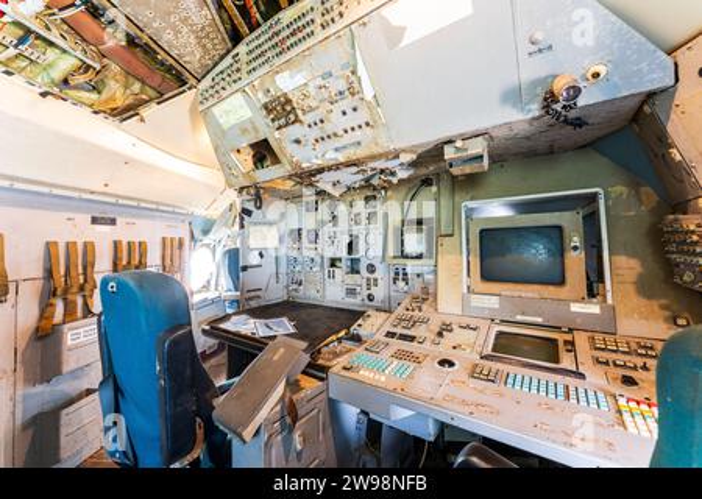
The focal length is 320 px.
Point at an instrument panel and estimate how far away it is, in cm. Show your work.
Position in the image: (507, 387)
Edge pixels: (342, 359), (654, 415)
Size in the image = √((654 − 342)² + (415 − 359)²) = 317 px
Real size ≈ 90.8 cm
Depth = focal length × real size / size in the image = 320 × 90.8 / 317 = 91.7 cm
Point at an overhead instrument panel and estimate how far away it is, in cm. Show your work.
Position in the image: (322, 106)
Edge pixels: (290, 61), (358, 158)
Size in the image = √((358 − 290)² + (158 − 61)²) = 118 px
Real size ≈ 46.0 cm
Depth = focal length × real size / size in the image = 320 × 46.0 / 118 = 124.7 cm
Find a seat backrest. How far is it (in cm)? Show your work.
Position in the image: (152, 365)
Edge pixels: (136, 272), (169, 465)
Size in the image = √((169 − 136)² + (465 − 272)²) = 196 px
Real size ≈ 59.1 cm
Depth = focal length × real size / size in the image = 320 × 59.1 / 196 = 96.5 cm
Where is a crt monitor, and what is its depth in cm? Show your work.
Position in the image: (528, 256)
Edge pixels: (468, 253), (584, 259)
Size in the image = √((584 − 468)² + (259 − 253)²) = 116 px
Real size ≈ 45.8 cm
Depth = focal length × real size / size in the image = 320 × 45.8 / 116 = 126.3 cm
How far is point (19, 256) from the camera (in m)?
1.33
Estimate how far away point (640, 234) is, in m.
1.10
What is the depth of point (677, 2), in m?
0.76
